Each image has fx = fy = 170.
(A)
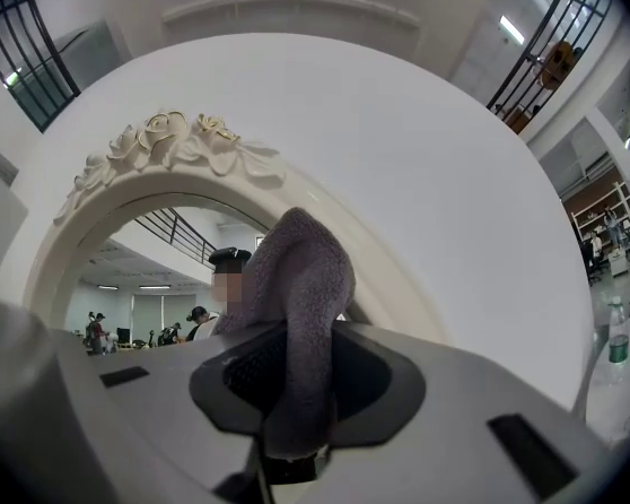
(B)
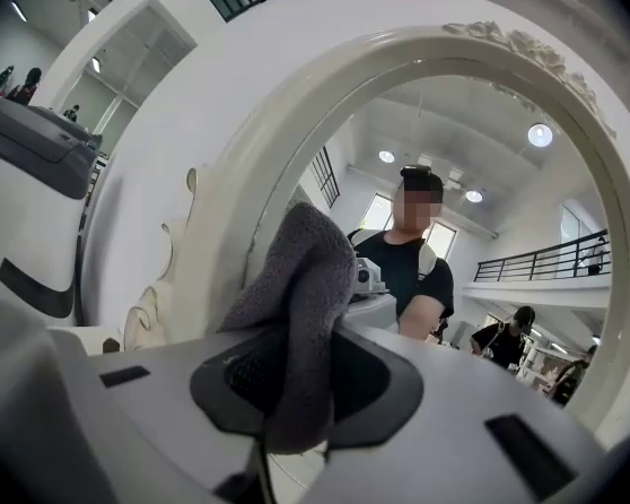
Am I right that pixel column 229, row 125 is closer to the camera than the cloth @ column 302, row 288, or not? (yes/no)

no

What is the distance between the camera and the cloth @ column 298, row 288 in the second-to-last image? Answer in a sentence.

Along the camera's viewing axis, the cloth @ column 298, row 288 in the second-to-last image is 9.5 centimetres out.

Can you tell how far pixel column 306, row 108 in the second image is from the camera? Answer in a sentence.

The z-distance from the camera to pixel column 306, row 108 in the second image is 11.3 centimetres.

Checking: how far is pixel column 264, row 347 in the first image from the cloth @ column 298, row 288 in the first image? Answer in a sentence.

The 3D distance between pixel column 264, row 347 in the first image and the cloth @ column 298, row 288 in the first image comes to 3.5 centimetres.

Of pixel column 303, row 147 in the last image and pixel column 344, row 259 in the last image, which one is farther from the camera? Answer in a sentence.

Looking at pixel column 344, row 259 in the last image and pixel column 303, row 147 in the last image, the one further back is pixel column 303, row 147 in the last image.

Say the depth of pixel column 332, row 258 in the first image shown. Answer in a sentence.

From the lens, pixel column 332, row 258 in the first image shown is about 9.8 centimetres away.

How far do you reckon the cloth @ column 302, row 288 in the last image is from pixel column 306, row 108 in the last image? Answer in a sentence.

The direct distance between the cloth @ column 302, row 288 in the last image and pixel column 306, row 108 in the last image works out to 13.9 centimetres.

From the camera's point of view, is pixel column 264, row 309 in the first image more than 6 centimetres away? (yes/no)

yes

